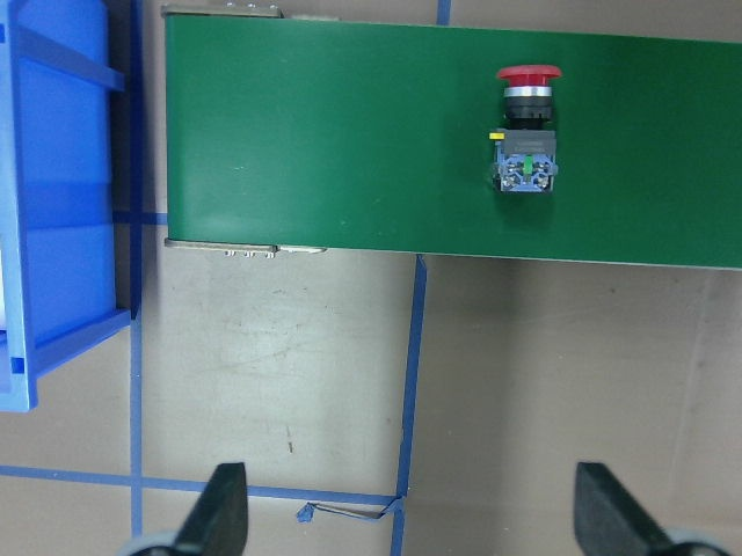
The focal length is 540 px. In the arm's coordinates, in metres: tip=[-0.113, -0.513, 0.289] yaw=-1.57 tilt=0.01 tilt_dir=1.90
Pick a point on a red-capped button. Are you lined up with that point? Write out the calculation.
Red-capped button: pixel (522, 75)
Going straight down, the gripper lands at: (395, 306)
Offset right in the picture ≈ 0.082 m
Offset up in the picture ≈ 0.164 m
Picture right, in the arm's axes = (cos(yaw), sin(yaw)) = (cos(-1.57), sin(-1.57)) = (0.001, -1.000)
Picture up, in the arm's axes = (-sin(yaw), cos(yaw)) = (1.000, 0.001)
Move = offset right × picture right + offset up × picture up = 0.082 × (0.001, -1.000) + 0.164 × (1.000, 0.001) = (0.164, -0.082) m
New position = tip + move = (-0.113, -0.513) + (0.164, -0.082) = (0.051, -0.595) m
Length of the move = √(0.164² + (-0.082)²) = 0.183 m
Lined up (within 0.02 m)? 0.183 ≥ 0.02, so no
